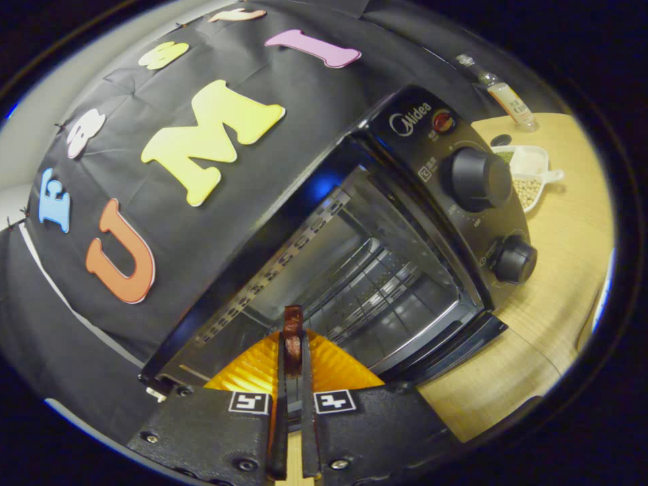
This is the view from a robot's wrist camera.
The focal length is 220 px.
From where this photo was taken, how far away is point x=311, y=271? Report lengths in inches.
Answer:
approximately 13.6 inches
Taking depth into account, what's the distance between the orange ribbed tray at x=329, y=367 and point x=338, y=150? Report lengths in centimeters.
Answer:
approximately 11.7 centimeters
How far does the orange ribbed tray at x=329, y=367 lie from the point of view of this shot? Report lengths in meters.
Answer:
approximately 0.090 meters
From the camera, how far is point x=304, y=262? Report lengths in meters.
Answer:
approximately 0.341 meters
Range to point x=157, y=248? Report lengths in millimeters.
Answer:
approximately 448 millimeters
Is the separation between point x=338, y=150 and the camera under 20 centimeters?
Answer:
yes
